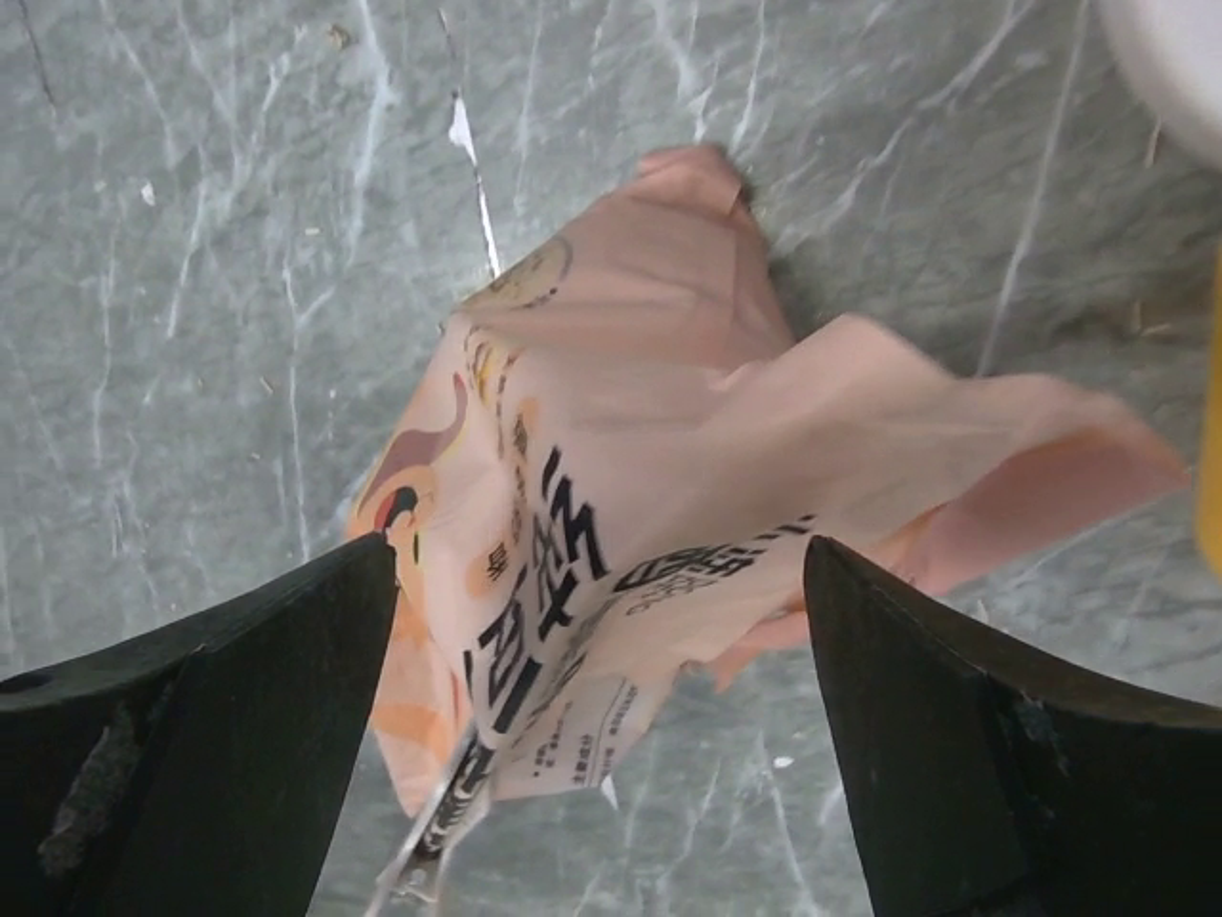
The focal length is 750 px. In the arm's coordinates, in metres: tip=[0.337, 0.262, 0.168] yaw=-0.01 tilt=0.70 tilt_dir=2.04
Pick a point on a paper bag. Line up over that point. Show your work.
Paper bag: pixel (621, 453)
Where the gripper would land: (598, 547)
Error right in the picture ≈ 0.012 m
Error up in the picture ≈ 0.025 m
Picture right, in the arm's axes = (cos(yaw), sin(yaw)) = (cos(-0.01), sin(-0.01)) = (1.000, -0.010)
Picture up, in the arm's axes = (-sin(yaw), cos(yaw)) = (0.010, 1.000)
Move = error right × picture right + error up × picture up = 0.012 × (1.000, -0.010) + 0.025 × (0.010, 1.000) = (0.012, 0.025) m
Target = tip + move = (0.337, 0.262) + (0.012, 0.025) = (0.349, 0.287) m
Length of the move = √(0.012² + 0.025²) = 0.028 m
Lined up before the move (within 0.02 m)? 0.028 ≥ 0.02, so no
